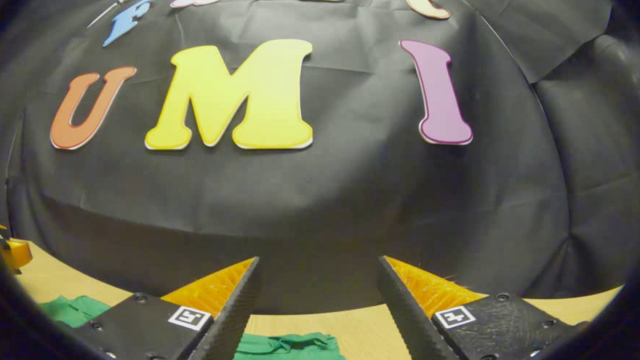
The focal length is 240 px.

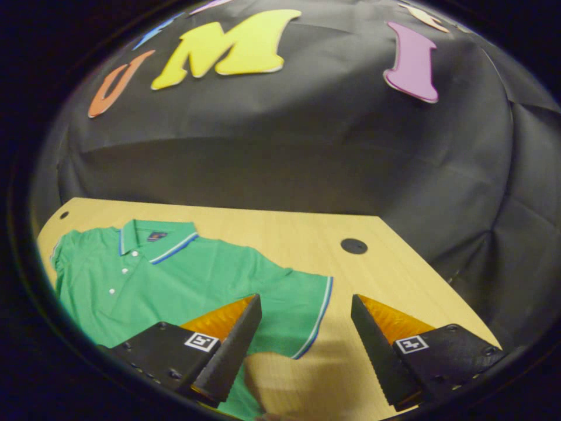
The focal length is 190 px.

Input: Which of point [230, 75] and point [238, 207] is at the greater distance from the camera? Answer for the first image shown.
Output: Point [230, 75]
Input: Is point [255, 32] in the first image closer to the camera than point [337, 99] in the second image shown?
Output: No
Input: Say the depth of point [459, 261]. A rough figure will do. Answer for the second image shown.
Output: 0.39 metres
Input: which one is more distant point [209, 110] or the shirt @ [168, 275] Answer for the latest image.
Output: Point [209, 110]
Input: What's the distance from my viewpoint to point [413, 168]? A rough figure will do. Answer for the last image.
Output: 0.36 metres
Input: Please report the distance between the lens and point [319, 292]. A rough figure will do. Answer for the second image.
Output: 0.21 metres
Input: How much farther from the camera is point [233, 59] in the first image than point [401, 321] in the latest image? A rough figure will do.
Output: 0.36 metres
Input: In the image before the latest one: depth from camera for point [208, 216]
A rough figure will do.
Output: 0.35 metres
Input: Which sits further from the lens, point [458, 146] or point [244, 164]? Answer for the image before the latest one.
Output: Point [458, 146]
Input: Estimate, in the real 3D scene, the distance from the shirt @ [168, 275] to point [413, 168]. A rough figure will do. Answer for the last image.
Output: 0.55 metres
